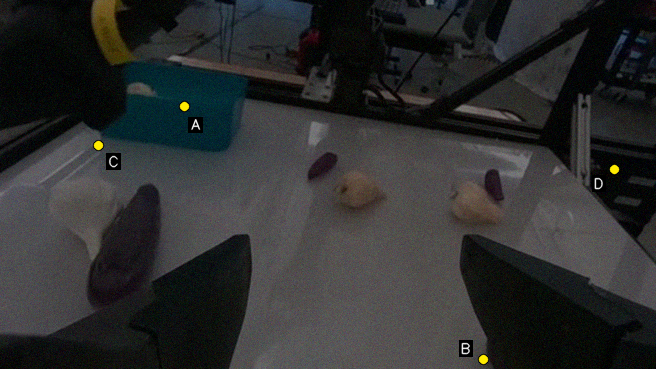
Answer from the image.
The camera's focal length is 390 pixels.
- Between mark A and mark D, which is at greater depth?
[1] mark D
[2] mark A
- 1
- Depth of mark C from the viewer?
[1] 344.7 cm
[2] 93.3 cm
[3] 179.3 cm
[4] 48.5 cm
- 4
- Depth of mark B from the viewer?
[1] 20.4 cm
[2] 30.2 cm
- 2
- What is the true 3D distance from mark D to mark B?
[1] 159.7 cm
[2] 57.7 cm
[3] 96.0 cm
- 2
